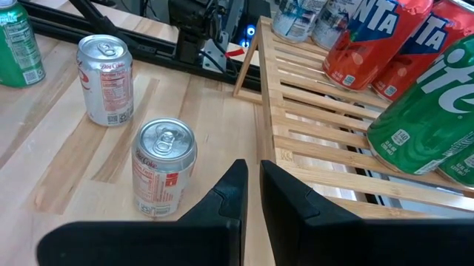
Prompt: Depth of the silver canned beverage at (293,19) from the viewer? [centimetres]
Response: It's 33.1 centimetres away.

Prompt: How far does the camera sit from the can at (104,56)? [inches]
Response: Maybe 11.4 inches.

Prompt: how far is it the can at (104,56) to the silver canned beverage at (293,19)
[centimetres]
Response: About 25.0 centimetres apart.

